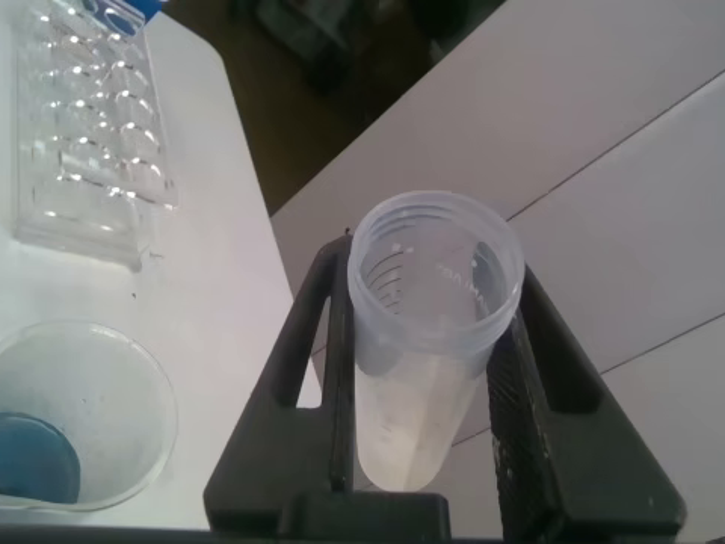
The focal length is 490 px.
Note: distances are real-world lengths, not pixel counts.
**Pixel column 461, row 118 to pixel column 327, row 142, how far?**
roughly 191.6 centimeters

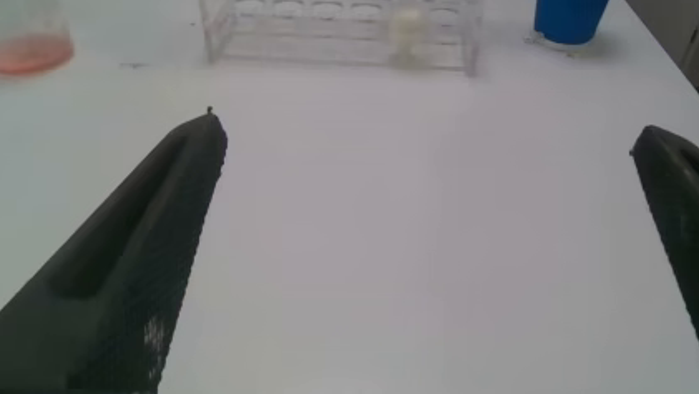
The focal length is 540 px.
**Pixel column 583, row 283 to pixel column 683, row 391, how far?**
roughly 7.0 centimeters

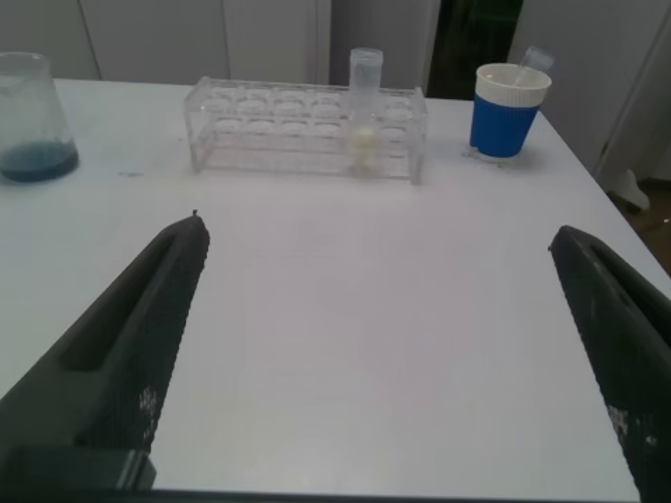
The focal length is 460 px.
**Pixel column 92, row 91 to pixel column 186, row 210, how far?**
roughly 34.7 centimeters

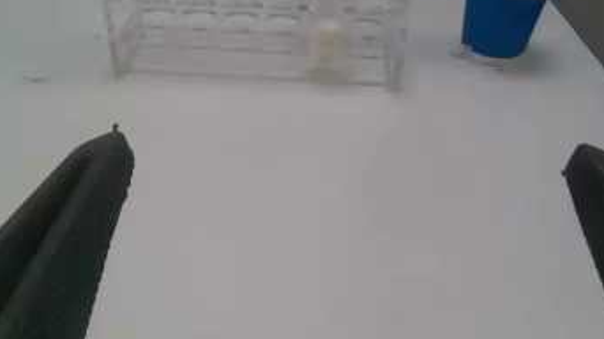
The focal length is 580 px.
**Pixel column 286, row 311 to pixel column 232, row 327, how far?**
roughly 3.0 centimeters

